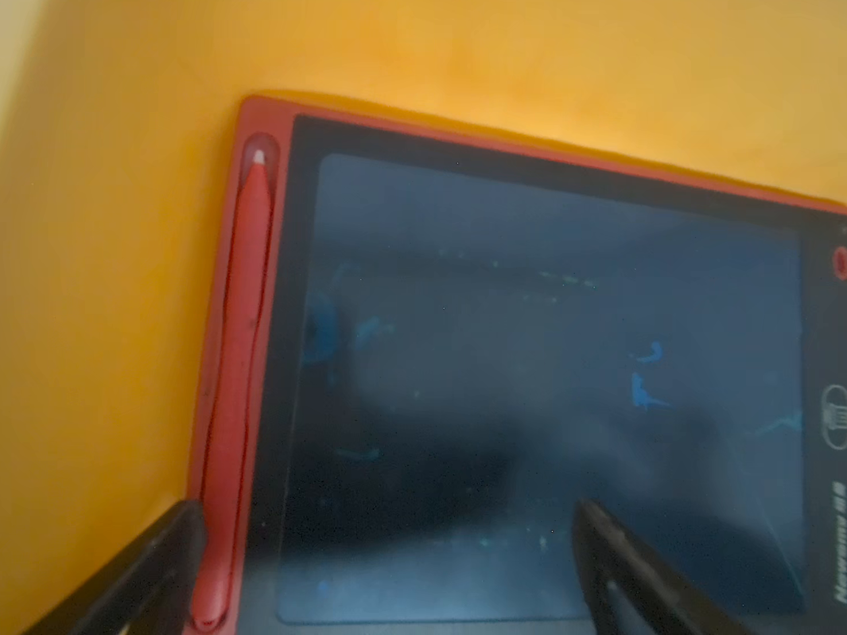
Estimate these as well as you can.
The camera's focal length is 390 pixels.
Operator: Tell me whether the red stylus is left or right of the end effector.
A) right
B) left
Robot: B)
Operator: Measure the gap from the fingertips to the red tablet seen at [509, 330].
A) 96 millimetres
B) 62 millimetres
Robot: B)
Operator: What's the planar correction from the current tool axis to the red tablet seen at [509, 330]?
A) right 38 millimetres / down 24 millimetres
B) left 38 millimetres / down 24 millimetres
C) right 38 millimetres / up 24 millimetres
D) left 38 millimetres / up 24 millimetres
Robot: C)
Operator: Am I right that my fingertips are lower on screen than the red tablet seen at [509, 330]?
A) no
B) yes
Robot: B)
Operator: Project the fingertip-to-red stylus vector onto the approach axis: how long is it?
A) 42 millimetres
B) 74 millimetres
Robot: A)
